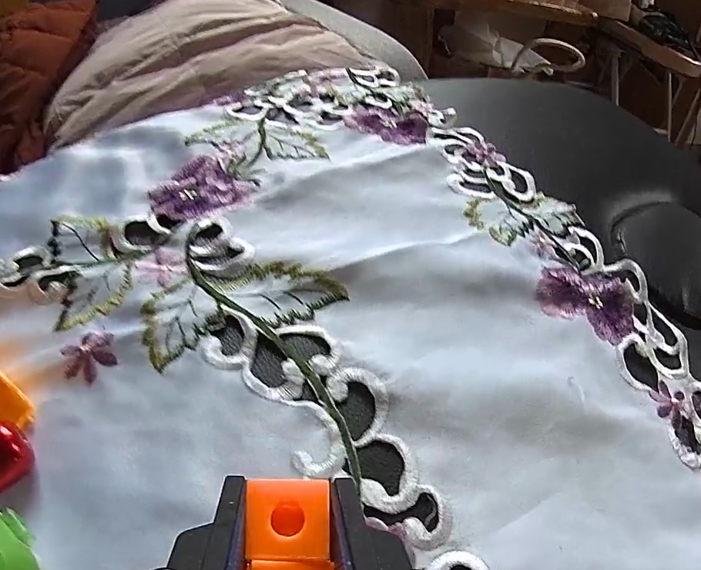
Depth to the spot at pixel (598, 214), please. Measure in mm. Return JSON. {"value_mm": 292}
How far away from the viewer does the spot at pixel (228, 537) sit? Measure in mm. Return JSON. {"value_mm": 83}
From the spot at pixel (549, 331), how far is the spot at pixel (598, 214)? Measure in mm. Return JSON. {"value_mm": 130}
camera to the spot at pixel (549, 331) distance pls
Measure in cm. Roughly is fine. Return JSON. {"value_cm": 21}
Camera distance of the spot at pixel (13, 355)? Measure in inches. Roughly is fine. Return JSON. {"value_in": 7}
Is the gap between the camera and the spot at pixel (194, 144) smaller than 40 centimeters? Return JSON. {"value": true}
